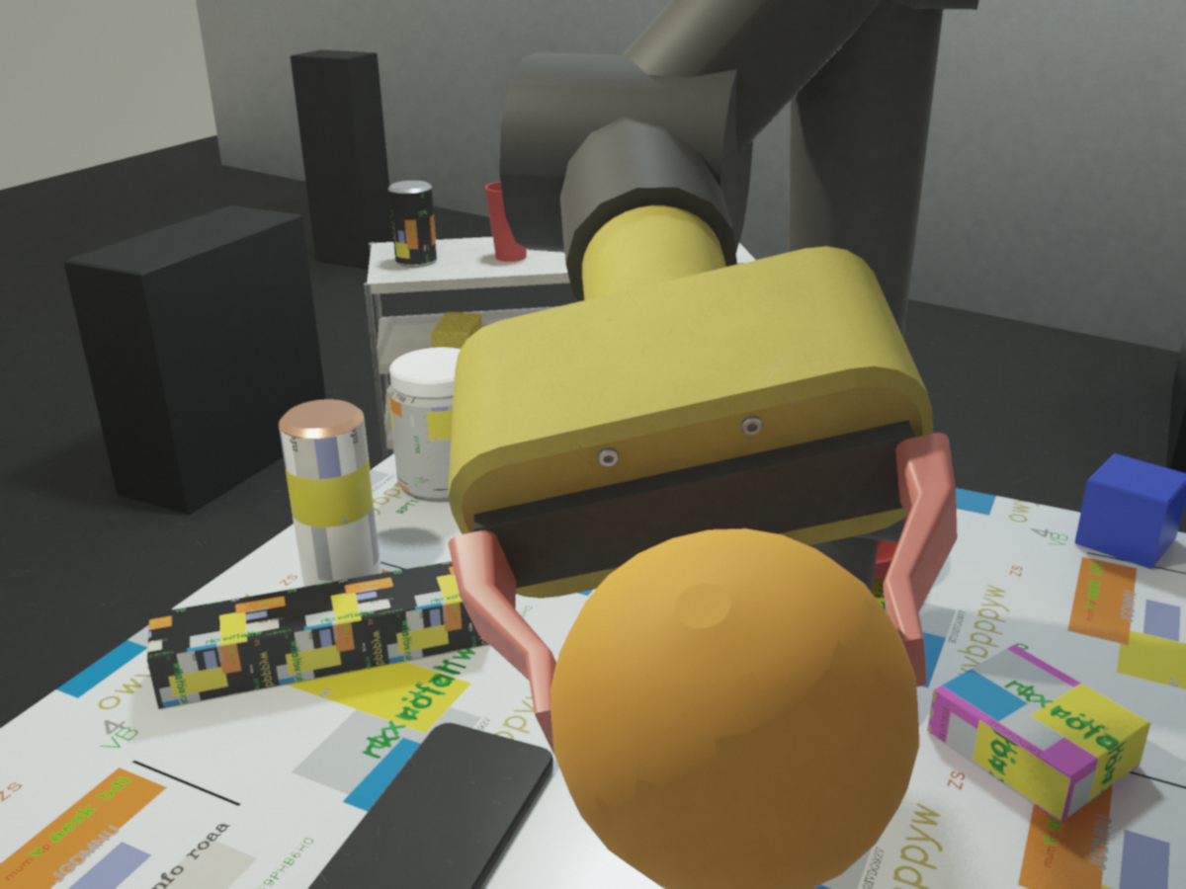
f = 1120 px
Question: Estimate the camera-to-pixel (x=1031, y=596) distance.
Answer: 758 mm

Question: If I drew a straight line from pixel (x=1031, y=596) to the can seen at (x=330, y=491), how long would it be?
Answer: 471 mm

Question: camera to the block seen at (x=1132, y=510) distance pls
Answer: 778 mm

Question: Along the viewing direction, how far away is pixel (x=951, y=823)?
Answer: 575 mm

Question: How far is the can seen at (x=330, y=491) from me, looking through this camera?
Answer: 711 mm

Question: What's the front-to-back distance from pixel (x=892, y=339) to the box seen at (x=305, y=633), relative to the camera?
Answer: 405 mm

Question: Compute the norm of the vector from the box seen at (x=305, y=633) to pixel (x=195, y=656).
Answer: 64 mm

